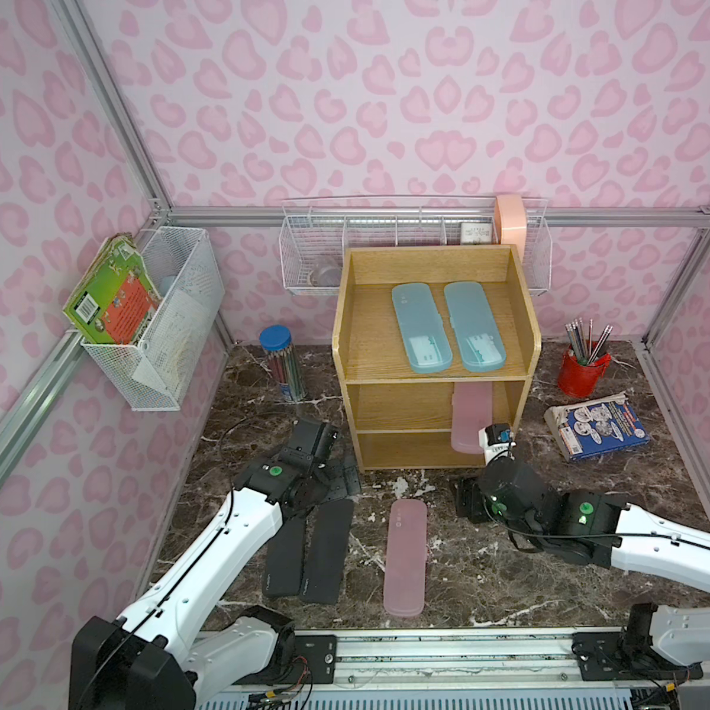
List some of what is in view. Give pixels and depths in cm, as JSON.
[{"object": "inner black pencil case", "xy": [328, 544], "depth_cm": 86.8}, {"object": "green red book", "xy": [114, 300], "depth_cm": 73.0}, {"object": "red pencil cup", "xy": [580, 368], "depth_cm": 105.2}, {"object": "blue-capped pencil tube", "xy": [276, 341], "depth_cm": 96.6}, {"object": "white mesh side basket", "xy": [157, 372], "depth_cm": 74.0}, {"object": "white wire back basket", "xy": [314, 235], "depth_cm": 98.5}]
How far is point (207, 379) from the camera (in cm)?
118.8
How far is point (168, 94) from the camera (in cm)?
81.1
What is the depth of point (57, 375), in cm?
65.2
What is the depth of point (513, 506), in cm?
55.4
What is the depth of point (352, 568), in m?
0.85
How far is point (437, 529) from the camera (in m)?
0.90
